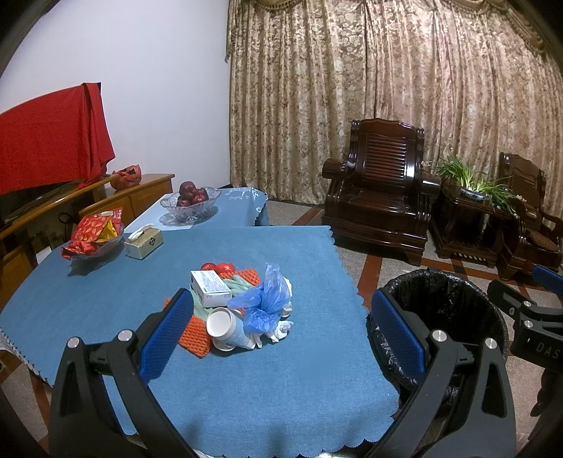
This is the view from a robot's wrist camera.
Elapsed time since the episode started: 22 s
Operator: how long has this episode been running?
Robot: It's been running for 22 s.
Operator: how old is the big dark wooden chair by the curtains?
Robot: Can't tell the chair's age from a photo.
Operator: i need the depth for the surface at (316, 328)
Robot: That's 37.4 cm.
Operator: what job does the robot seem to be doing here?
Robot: Looks like it's clearing the pile of items off the table, probably into the bin.
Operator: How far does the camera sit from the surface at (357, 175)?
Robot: It's roughly 185.8 cm from the lens.
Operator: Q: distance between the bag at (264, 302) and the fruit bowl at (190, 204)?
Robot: It's about 65.7 cm.
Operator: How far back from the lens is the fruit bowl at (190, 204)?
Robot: Around 83.6 cm.
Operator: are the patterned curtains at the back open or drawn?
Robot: drawn shut
